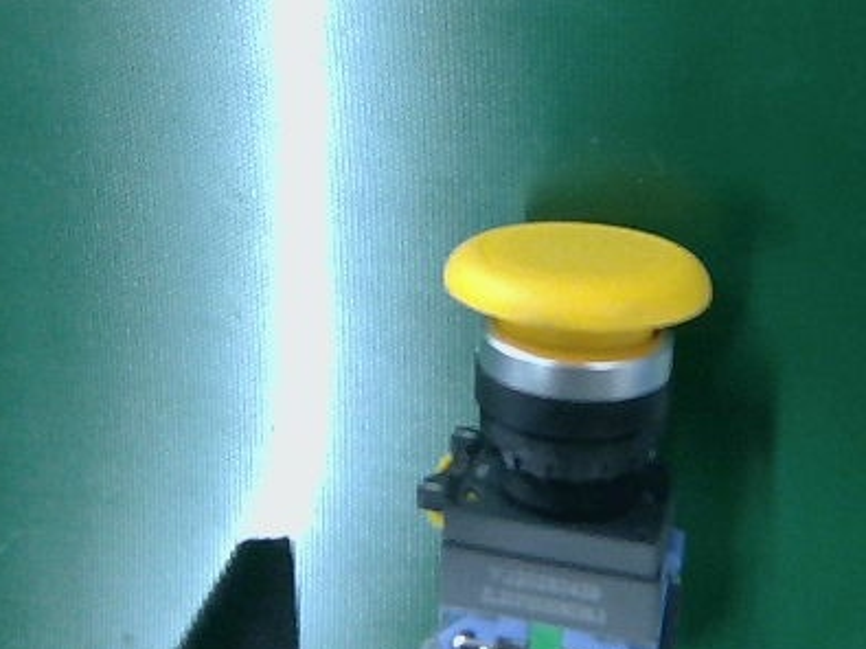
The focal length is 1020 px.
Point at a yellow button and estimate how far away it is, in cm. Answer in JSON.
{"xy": [566, 288], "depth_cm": 14.3}
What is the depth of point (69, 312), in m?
0.192
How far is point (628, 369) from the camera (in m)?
0.145
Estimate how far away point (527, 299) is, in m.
0.144
